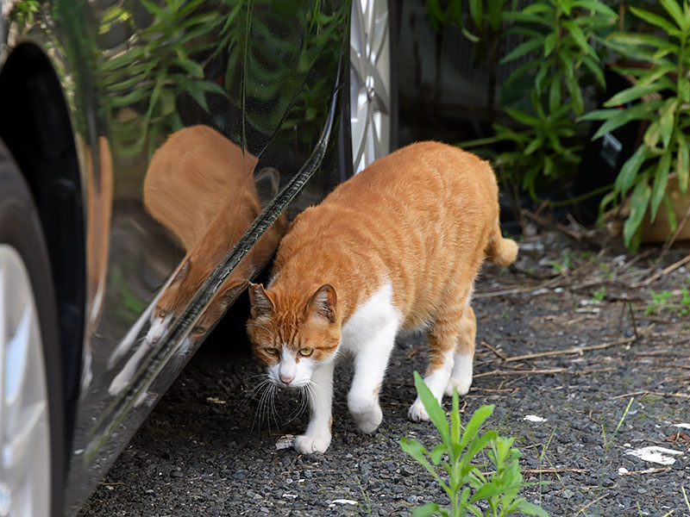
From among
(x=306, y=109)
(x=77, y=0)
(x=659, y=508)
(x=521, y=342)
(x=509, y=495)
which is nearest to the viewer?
(x=77, y=0)

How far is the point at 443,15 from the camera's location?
507cm

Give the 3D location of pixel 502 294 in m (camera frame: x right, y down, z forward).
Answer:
(0.76, 0.17, 4.39)

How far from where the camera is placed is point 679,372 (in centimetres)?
342

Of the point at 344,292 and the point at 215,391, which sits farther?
the point at 215,391

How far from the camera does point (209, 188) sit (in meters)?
2.04

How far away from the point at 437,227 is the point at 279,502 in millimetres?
1113

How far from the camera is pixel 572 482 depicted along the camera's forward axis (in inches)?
100

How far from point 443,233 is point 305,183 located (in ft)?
1.65

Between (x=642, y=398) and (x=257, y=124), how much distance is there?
1727mm

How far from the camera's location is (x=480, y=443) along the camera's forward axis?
184 centimetres

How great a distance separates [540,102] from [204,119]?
3538mm

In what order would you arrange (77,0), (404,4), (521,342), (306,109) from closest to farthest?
(77,0)
(306,109)
(521,342)
(404,4)

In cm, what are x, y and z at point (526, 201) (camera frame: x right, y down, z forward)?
(111, -35, 556)

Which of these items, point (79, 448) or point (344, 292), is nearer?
point (79, 448)

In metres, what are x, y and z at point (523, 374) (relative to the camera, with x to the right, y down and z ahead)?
(0.67, 0.44, 3.42)

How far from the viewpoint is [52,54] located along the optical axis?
4.34ft

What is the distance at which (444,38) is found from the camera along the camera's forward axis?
18.4 feet

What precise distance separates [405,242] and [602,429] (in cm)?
87

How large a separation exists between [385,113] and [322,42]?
1073 millimetres

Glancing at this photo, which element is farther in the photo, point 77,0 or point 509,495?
point 509,495

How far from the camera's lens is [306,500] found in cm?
243

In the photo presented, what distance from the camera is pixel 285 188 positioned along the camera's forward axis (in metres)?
2.80
